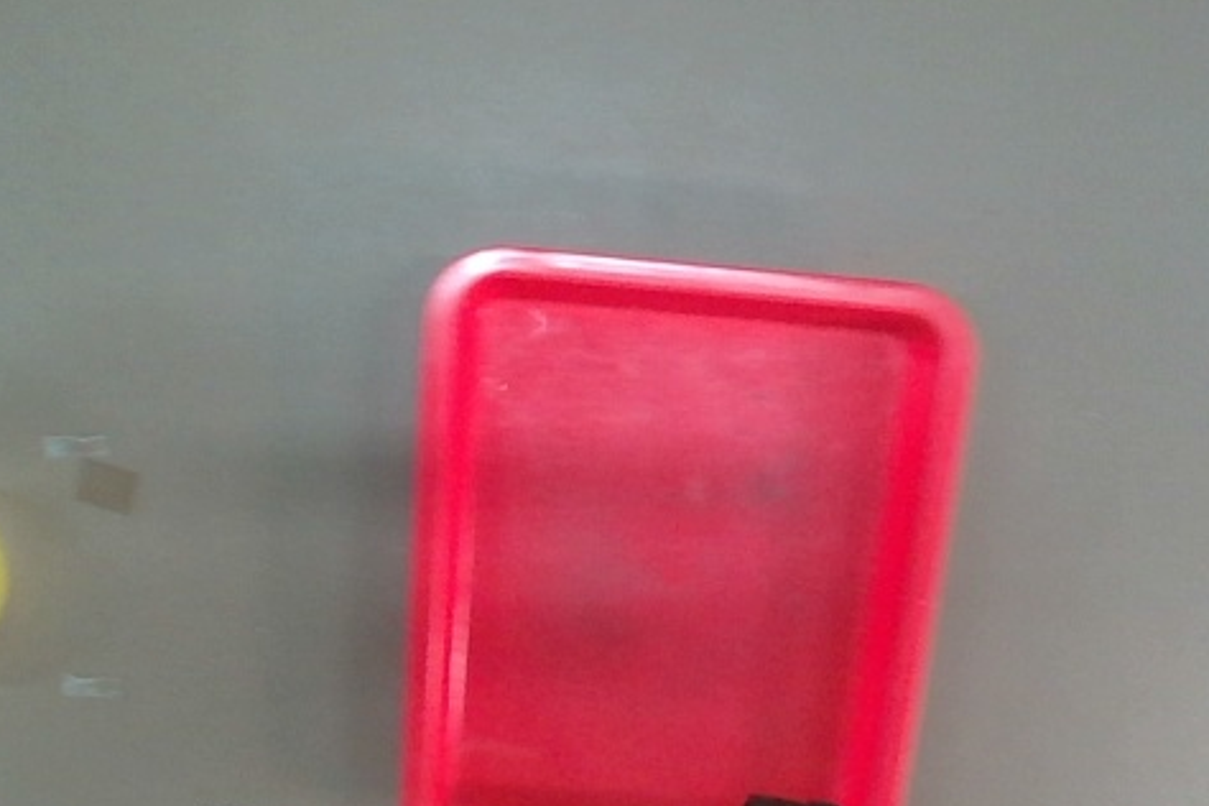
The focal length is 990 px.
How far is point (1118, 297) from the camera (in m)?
0.500
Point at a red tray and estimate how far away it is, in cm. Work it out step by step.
Location: (687, 493)
Opposite edges: (417, 561), (934, 598)
Apparent size = sqrt((934 - 417)**2 + (598 - 561)**2) = 518 px
Actual size ~ 26.2 cm
Depth = focal length * actual size / apparent size = 990 * 26.2 / 518 = 50.1 cm
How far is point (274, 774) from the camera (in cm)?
54.7
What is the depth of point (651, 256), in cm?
49.2
